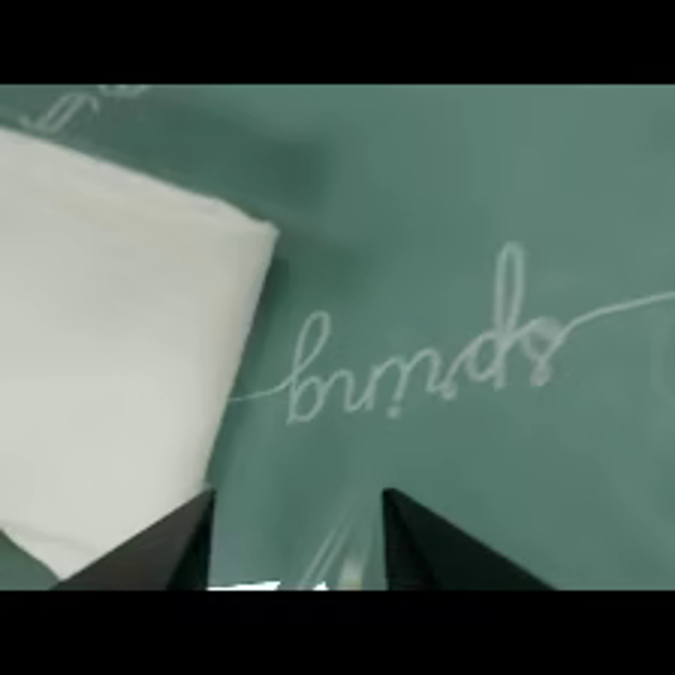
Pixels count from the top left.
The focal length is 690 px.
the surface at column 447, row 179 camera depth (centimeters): 21
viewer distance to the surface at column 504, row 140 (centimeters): 20
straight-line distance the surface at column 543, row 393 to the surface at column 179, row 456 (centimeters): 13
